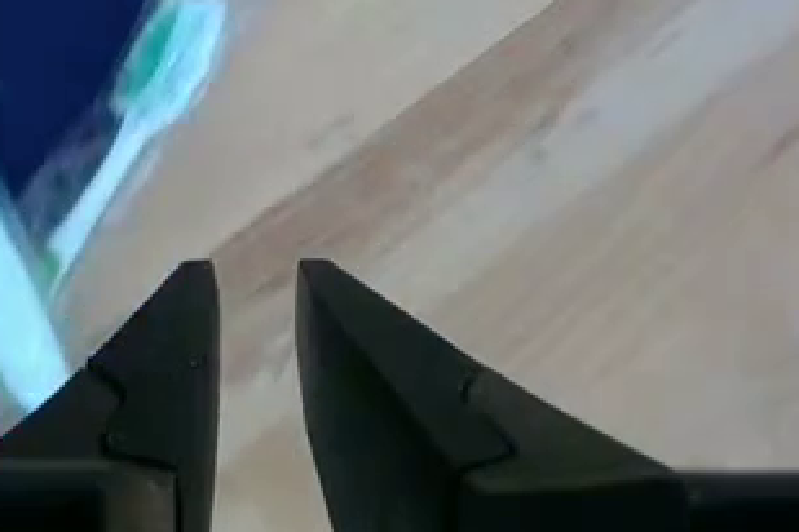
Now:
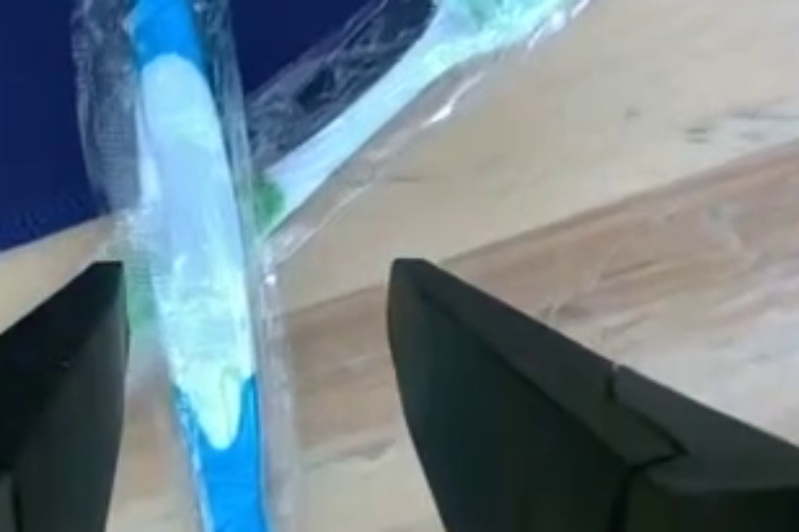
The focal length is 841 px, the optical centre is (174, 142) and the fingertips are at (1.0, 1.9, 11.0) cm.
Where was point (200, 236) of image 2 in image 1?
[10, 301]
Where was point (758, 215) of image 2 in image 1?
[369, 186]
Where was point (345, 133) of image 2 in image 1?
[90, 203]
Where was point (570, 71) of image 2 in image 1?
[221, 125]
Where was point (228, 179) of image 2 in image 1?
[17, 257]
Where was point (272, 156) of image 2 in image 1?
[45, 231]
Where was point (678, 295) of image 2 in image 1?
[347, 248]
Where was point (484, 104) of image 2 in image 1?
[172, 160]
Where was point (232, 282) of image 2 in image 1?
[41, 326]
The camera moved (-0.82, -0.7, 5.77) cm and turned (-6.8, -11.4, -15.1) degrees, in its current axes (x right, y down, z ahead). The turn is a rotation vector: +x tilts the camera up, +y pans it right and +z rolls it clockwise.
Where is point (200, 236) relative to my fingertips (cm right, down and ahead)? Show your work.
Match in image 1: (10, 301)
Lens distortion: small
Without the rotation = (10, 301) rotated by (6.8, 11.4, 15.1) degrees = (157, 173)
Shift in y = 173 − 236 = -63 px
Pixels from centre = 173 − 142 = 31 px
Depth = (focal length × move down − pixels from centre × move ahead) / shift = (841 × (-0.7) − 31 × 5.77) / (-63) = (-588.7 − 178.87) / (-63) = -767.57 / (-63) = 12.2 cm
Right of the camera = (x − centre x) × depth / focal length = (200 − 174) × 12.2 / 841 = 0.4 cm
Down from the camera = (y − centre y) × depth / focal length = (236 − 142) × 12.2 / 841 = 1.4 cm
Offset = (right, down, depth) − fingertips = (0.4, 1.4, 12.2) − (1.0, 1.9, 11.0) = (-0.6, -0.5, 1.2) cm
Between the fingers? maybe
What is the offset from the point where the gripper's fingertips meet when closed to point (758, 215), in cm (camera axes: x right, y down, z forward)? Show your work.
Match in image 1: (369, 186)
Lens distortion: small
Without the rotation = (369, 186) rotated by (6.8, 11.4, 15.1) degrees = (547, 162)
Shift in x = 547 − 758 = -211 px
Pixels from centre = 547 − 174 = 373 px
Depth = (focal length × move right − pixels from centre × move ahead) / shift = (841 × (-0.82) − 373 × 5.77) / (-211) = (-689.62 − 2152.21) / (-211) = -2841.83 / (-211) = 13.5 cm
Right of the camera = (x − centre x) × depth / focal length = (758 − 174) × 13.5 / 841 = 9.4 cm
Down from the camera = (y − centre y) × depth / focal length = (215 − 142) × 13.5 / 841 = 1.2 cm
Offset = (right, down, depth) − fingertips = (9.4, 1.2, 13.5) − (1.0, 1.9, 11.0) = (8.4, -0.7, 2.5) cm
Between the fingers? no
